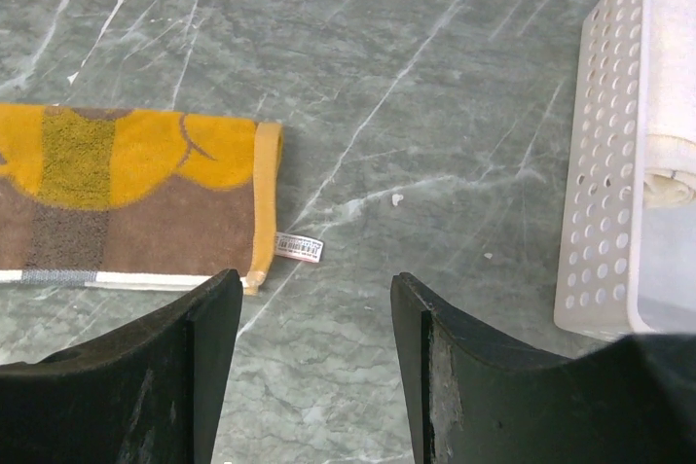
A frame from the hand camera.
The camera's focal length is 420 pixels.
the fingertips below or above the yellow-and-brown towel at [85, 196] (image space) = Below.
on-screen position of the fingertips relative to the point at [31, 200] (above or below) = Below.
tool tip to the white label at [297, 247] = 14.3cm.
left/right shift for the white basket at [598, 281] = Right: 16.2cm.
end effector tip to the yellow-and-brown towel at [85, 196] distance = 21.1cm.
